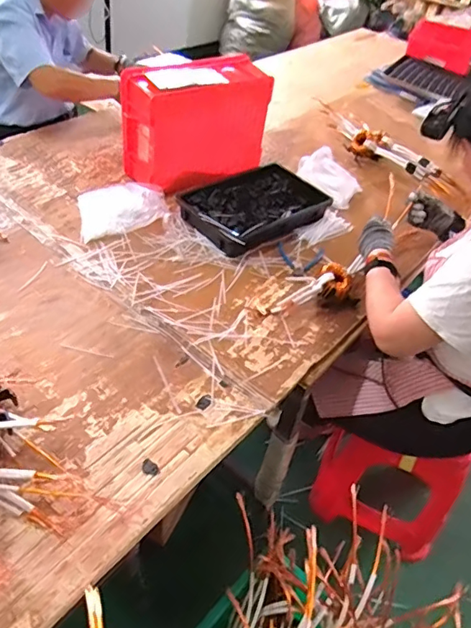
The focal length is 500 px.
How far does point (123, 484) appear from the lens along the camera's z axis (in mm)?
793

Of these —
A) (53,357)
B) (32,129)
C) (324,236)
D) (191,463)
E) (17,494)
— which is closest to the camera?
(17,494)

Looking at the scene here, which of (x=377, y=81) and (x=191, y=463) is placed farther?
(x=377, y=81)

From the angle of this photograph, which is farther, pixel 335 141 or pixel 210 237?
pixel 335 141

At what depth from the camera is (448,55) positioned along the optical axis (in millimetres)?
2256

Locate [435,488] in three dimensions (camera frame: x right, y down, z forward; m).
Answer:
(0.524, 0.458, 1.304)

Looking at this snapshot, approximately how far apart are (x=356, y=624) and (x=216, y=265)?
2.623 ft

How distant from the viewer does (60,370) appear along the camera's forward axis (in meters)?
0.939

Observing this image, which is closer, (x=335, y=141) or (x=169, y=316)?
(x=169, y=316)

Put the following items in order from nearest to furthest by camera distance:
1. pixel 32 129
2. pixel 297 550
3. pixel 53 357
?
1. pixel 53 357
2. pixel 297 550
3. pixel 32 129

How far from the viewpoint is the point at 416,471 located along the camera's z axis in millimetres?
1264

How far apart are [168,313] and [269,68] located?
1.658m

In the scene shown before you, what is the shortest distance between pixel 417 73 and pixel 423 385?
64.99 inches

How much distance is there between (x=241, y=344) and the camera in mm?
1031

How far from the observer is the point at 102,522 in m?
0.746

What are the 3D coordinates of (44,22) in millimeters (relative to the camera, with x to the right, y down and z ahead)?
(-571, -871, 1486)

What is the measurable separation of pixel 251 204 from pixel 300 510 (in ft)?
3.100

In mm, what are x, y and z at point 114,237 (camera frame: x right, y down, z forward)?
(-299, -188, 1227)

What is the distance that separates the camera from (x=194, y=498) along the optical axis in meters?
1.494

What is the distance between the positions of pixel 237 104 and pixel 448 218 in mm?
626

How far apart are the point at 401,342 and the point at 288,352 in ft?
0.749

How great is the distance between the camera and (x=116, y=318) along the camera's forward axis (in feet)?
3.412

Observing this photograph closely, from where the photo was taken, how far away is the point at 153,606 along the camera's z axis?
1327 mm
